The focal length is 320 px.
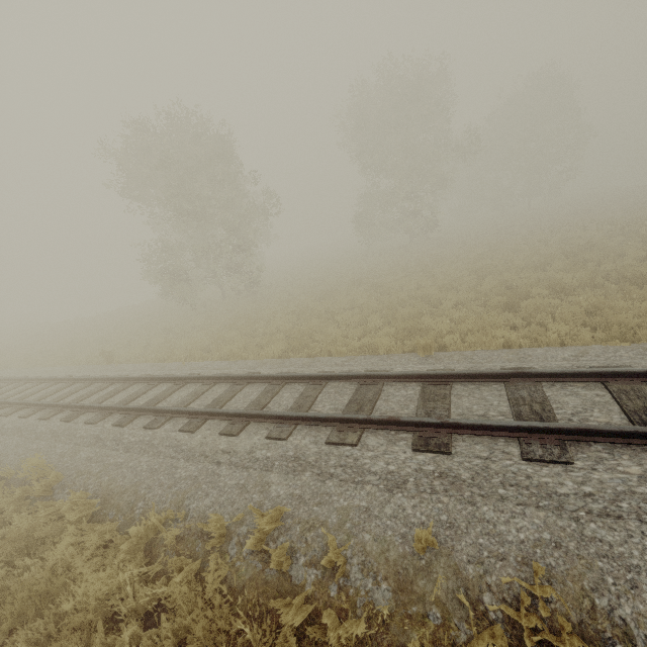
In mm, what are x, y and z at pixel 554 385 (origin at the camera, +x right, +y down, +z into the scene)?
(3916, 1054, 5484)

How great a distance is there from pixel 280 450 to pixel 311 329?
7348 millimetres

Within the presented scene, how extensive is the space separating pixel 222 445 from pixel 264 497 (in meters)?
1.61

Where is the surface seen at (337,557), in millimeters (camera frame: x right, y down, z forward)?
(153, 2620, 3621)

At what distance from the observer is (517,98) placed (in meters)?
33.6

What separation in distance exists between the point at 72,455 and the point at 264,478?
492 centimetres

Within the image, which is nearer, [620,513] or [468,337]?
[620,513]

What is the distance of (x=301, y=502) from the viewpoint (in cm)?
445

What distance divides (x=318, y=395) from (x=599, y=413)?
4.63m

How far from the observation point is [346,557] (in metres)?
3.71

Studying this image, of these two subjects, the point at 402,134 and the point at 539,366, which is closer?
the point at 539,366

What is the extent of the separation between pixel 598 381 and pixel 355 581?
4.83m

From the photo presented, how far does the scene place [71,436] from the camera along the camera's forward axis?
25.2 feet

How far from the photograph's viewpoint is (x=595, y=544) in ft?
10.5

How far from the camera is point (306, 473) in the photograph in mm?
4930

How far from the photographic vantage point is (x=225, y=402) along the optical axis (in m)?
7.41

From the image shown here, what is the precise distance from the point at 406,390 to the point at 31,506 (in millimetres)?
7291

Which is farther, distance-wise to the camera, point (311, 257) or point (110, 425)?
point (311, 257)

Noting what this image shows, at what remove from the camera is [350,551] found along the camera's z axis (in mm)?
3738

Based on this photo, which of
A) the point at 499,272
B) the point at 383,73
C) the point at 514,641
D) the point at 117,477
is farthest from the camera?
the point at 383,73

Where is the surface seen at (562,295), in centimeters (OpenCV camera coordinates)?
(773, -90, 1046)

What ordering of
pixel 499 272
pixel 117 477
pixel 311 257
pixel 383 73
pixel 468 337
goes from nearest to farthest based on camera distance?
pixel 117 477 → pixel 468 337 → pixel 499 272 → pixel 383 73 → pixel 311 257

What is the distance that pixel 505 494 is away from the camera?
3857 mm
